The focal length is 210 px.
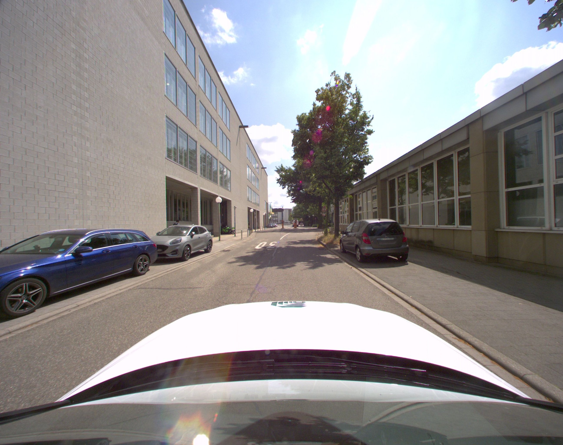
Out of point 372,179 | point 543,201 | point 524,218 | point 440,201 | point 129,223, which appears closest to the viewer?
point 543,201

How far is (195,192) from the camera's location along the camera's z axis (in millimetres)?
18956

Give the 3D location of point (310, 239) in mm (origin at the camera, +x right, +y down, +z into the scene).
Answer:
(2244, 1626, 19163)

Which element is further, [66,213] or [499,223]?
[66,213]

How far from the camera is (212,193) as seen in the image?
23.0 m

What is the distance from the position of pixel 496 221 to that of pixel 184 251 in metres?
11.3

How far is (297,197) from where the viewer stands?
43.1 meters

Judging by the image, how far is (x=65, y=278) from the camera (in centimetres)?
433

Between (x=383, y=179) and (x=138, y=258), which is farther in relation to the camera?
(x=383, y=179)

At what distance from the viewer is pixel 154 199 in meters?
12.9

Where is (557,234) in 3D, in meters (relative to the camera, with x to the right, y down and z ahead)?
(6.71, 0.33, 5.19)

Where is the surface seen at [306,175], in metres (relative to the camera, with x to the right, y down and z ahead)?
(1.54, -3.33, 15.60)

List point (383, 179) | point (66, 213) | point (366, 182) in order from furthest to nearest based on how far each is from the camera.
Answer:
point (366, 182) > point (383, 179) > point (66, 213)

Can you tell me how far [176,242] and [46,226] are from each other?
157 inches

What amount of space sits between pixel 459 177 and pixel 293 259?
7.77 m

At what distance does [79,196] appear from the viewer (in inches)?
326

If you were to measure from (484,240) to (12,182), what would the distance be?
48.2ft

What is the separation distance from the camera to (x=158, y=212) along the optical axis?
43.5 feet

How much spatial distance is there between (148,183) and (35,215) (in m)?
5.85

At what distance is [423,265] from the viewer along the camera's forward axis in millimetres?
6883

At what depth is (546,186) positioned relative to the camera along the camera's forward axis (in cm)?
551

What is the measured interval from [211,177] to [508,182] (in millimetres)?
22277

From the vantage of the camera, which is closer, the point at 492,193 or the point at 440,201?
the point at 492,193
